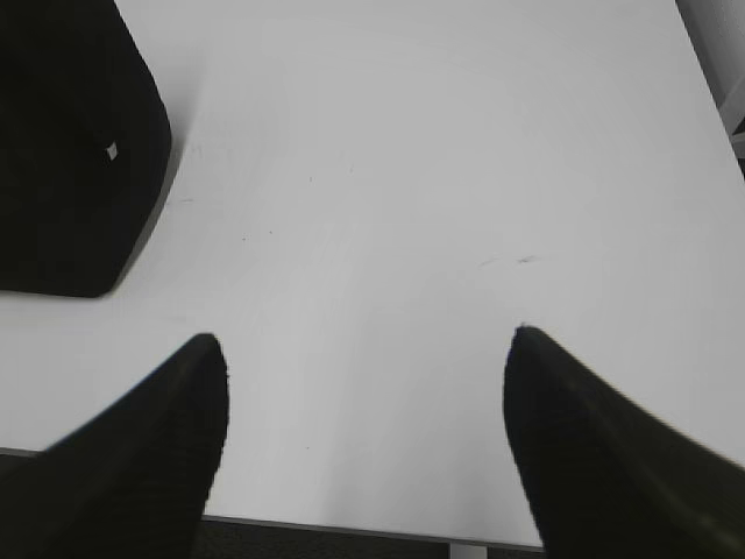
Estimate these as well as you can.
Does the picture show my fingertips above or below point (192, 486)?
above
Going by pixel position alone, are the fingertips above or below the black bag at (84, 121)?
below
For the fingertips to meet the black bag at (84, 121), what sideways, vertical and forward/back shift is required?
left by 168 mm, up by 4 mm, forward by 258 mm
